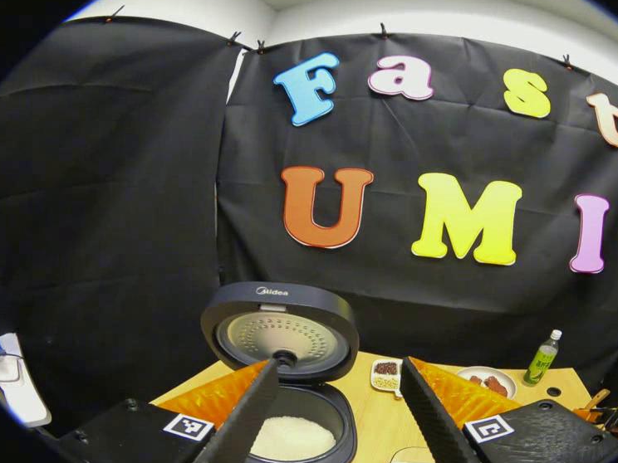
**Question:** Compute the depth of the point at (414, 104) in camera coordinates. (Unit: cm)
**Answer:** Depth: 72.1 centimeters.

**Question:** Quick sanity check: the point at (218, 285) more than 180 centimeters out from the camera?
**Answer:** No

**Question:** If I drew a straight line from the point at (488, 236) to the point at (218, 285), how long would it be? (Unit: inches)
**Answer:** Best guess: 38.5 inches.

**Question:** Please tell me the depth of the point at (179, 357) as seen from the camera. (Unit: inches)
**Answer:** It's roughly 32.6 inches from the lens.

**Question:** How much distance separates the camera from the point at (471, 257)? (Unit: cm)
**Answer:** I'd estimate 69.2 centimeters.

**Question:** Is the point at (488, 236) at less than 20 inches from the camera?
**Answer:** No

